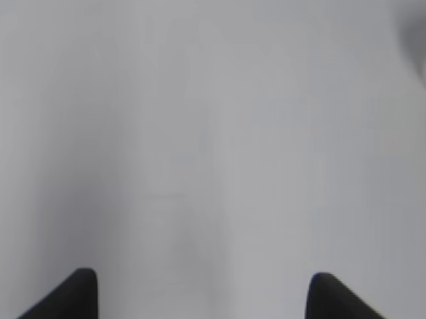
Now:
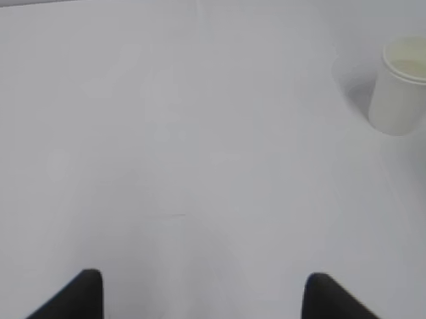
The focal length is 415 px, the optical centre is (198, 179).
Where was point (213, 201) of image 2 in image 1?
[207, 187]
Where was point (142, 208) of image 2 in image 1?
[118, 191]
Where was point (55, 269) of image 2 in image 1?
[9, 270]
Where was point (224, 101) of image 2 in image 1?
[227, 37]
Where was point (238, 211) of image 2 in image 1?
[236, 203]
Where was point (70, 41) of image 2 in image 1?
out of view
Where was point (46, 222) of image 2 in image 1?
out of view
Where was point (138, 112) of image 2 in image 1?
[113, 44]
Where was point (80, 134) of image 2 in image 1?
[36, 73]
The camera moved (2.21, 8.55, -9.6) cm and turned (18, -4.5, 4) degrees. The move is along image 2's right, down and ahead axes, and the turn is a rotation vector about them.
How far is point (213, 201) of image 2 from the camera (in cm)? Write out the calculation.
Same point in image 1: (207, 187)
Lens distortion: small
Without the rotation = (207, 187) rotated by (-18, 4.5, -4) degrees = (247, 321)
Shift in y = 321 − 201 = 120 px
Pixels from centre = 321 − 179 = 142 px
Depth = (focal length × move down − pixels from centre × move ahead) / shift = (415 × 8.55 − 142 × (-9.6)) / 120 = (3548.25 − (-1363.2)) / 120 = 4911.45 / 120 = 40.9 cm
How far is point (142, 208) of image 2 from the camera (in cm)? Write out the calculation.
Same point in image 1: (118, 191)
Lens distortion: small
Without the rotation = (118, 191) rotated by (-18, 4.5, -4) degrees = (153, 331)
Shift in y = 331 − 208 = 123 px
Pixels from centre = 331 − 179 = 152 px
Depth = (focal length × move down − pixels from centre × move ahead) / shift = (415 × 8.55 − 152 × (-9.6)) / 123 = (3548.25 − (-1459.2)) / 123 = 5007.45 / 123 = 40.7 cm
